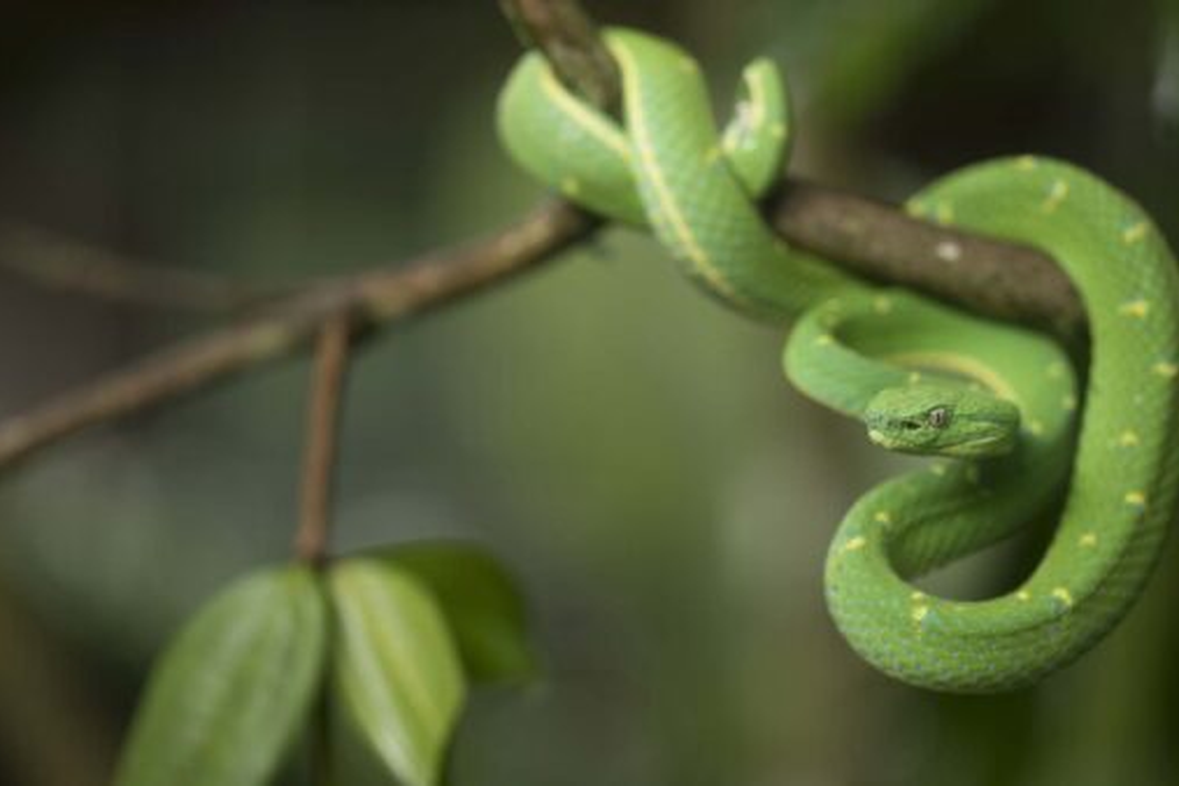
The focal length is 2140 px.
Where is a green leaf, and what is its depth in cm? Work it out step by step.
Location: (473, 608)
Opposite edges: (424, 545), (529, 680)
Apparent span = √((529 − 424)² + (680 − 545)²) = 171 px
True span ≈ 2.9 cm
Distance from the camera = focal length × true span / apparent span = 2140 × 2.9 / 171 = 36.3 cm
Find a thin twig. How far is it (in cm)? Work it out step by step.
Location: (322, 440)
Opposite edges: (310, 563), (336, 317)
Apparent span = √((336 − 310)² + (563 − 317)²) = 247 px
True span ≈ 4.2 cm
Distance from the camera = focal length × true span / apparent span = 2140 × 4.2 / 247 = 36.4 cm
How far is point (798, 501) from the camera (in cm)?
47.9
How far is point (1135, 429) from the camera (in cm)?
30.4
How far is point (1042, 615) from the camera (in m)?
0.290
